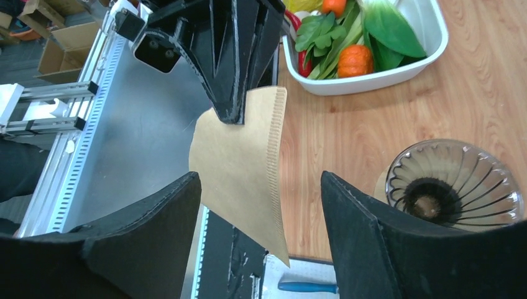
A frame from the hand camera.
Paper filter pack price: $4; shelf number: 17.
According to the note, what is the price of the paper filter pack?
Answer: The paper filter pack costs $4.
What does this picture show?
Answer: A black robot gripper holds a tan paper filter above a wooden table, with a clear ribbed vessel and a white container of colorful vegetables nearby.
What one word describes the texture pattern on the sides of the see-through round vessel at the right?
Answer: Ribbed
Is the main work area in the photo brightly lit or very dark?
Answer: Brightly lit
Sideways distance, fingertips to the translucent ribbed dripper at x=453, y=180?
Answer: right by 215 millimetres
